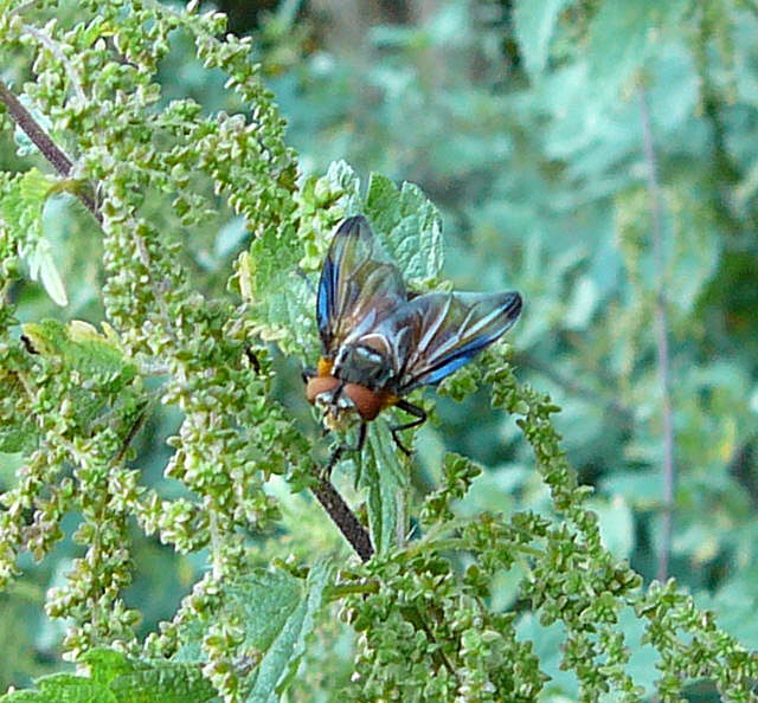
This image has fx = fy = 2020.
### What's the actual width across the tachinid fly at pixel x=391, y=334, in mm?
Maybe 13 mm.

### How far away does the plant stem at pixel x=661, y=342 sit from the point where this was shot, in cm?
The plant stem at pixel x=661, y=342 sits about 22 cm away.

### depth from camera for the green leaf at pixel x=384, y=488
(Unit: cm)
Somewhere near 12 cm.

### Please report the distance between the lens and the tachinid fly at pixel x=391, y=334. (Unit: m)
0.11 m from the camera.

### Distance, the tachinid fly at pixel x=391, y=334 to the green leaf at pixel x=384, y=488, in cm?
approx 1 cm

